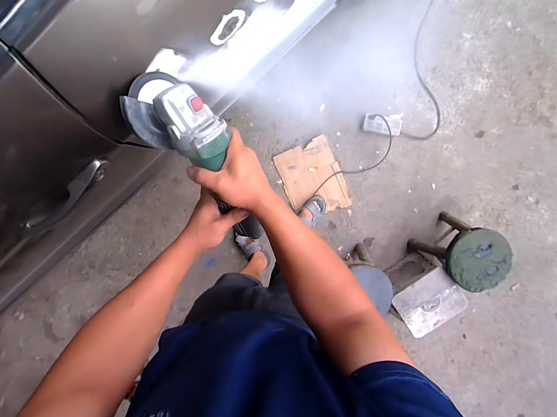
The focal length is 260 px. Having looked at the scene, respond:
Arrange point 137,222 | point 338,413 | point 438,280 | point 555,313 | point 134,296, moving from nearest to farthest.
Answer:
point 338,413 < point 134,296 < point 438,280 < point 137,222 < point 555,313

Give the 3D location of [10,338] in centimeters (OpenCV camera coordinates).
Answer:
(-134.9, 65.7, 132.3)

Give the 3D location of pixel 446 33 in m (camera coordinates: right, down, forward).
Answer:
(0.799, -0.836, 1.254)

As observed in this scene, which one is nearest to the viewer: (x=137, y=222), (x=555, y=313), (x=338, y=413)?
(x=338, y=413)

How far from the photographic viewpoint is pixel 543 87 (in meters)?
1.36

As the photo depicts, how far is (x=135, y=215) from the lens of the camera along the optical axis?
4.154ft

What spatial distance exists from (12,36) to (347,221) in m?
1.24

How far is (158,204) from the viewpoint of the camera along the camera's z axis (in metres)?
1.27

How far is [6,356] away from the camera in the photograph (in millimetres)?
1335

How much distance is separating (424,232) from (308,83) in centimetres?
95.8

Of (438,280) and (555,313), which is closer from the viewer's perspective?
(438,280)

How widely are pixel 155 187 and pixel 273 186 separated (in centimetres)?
56.5

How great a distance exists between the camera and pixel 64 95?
0.32 m

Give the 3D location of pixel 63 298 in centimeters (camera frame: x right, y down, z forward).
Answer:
(-106.9, 44.7, 130.6)

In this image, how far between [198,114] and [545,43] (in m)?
1.87

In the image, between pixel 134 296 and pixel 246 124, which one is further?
pixel 246 124

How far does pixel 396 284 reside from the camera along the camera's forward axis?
4.533 ft

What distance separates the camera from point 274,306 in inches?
23.64

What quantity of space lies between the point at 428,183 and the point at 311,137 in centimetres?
64.4

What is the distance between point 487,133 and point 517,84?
0.29 meters

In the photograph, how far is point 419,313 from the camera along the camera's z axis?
1.15m

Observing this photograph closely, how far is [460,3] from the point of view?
1.25m
